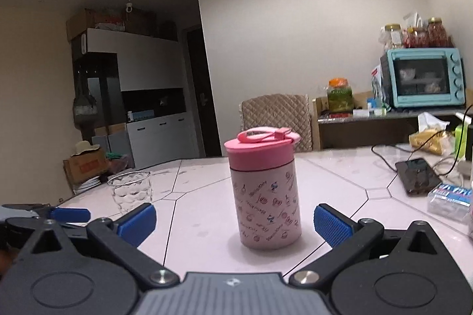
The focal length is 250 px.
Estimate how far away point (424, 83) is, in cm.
91.7
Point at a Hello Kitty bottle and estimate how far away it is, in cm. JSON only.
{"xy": [261, 152], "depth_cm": 27.3}
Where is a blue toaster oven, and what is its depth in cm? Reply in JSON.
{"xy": [417, 77], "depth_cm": 92.8}
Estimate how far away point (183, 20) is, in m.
3.15
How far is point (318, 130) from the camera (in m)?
1.10
